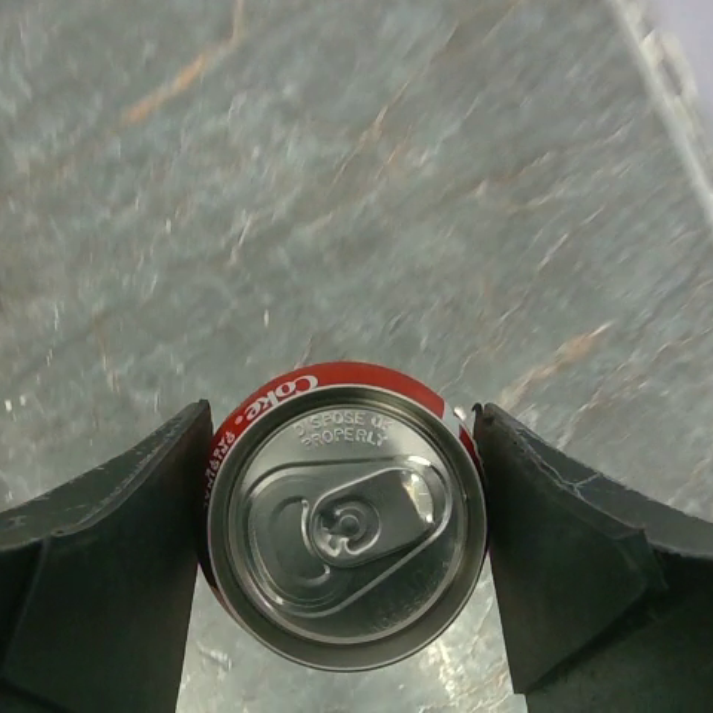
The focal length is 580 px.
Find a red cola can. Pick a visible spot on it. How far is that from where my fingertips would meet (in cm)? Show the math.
Where the fingertips would meet: pixel (346, 424), depth ≈ 14.9 cm
Red cola can: pixel (342, 538), depth ≈ 11.0 cm
Forward = object depth - fingertip depth = 11.0 - 14.9 = -3.9 cm
Right of the fingertips ≈ 0.0 cm
Down from the fingertips ≈ 1.7 cm
Total distance = √(forward² + right² + down²) = √((-3.9)² + 0.0² + 1.7²) = 4.3 cm
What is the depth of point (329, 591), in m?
0.110
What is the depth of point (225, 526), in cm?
11.1
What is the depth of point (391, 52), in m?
0.326
